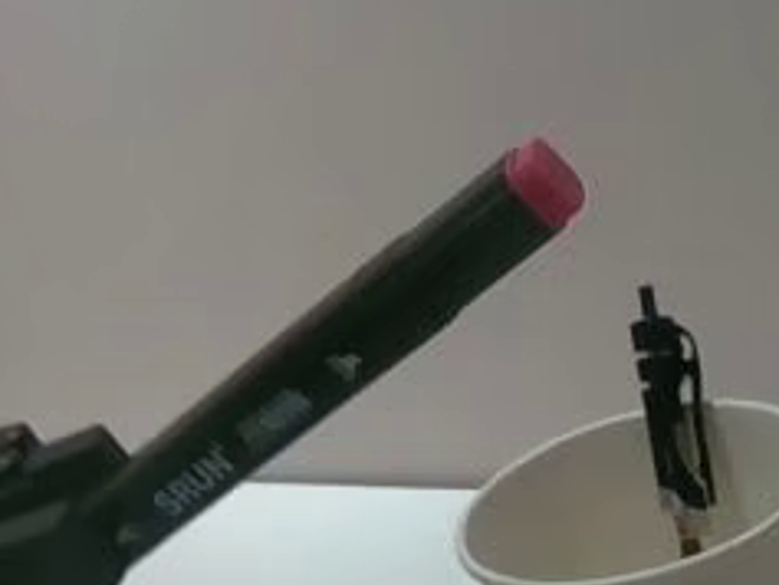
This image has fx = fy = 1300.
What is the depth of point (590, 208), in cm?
50.7
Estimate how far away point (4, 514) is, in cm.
25.1
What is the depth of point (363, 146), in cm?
55.8
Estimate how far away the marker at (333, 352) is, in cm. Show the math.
Physical size ≈ 1.5 cm
Edge pixels: (302, 314), (360, 385)
Size in the image = sqrt((360 - 302)^2 + (385 - 314)^2) = 92 px
Depth = focal length * physical size / size in the image = 1300 * 1.5 / 92 = 21.2 cm
